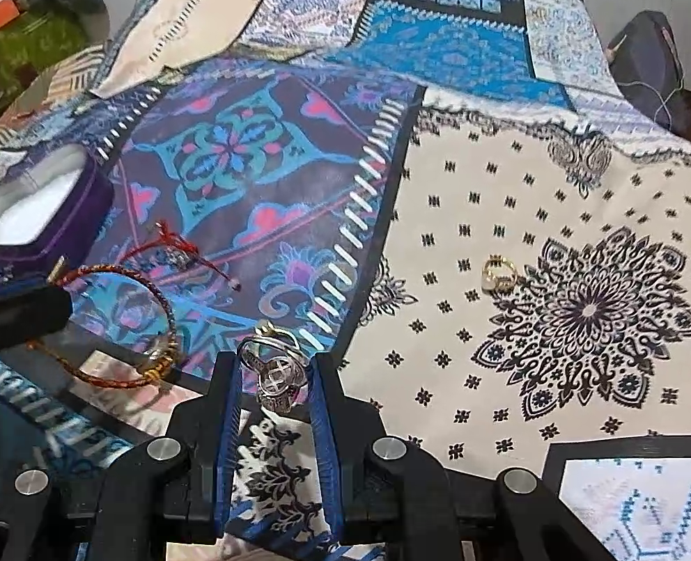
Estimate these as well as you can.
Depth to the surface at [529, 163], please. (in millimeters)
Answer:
221 millimeters.
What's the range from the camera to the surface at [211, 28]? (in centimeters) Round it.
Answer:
52 centimeters.
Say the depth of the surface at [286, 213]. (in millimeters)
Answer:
221 millimeters.
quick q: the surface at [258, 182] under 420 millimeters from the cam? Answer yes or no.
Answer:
Yes.
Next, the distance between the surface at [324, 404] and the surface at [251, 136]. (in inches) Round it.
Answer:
8 inches.
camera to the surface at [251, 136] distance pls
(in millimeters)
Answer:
246 millimeters.
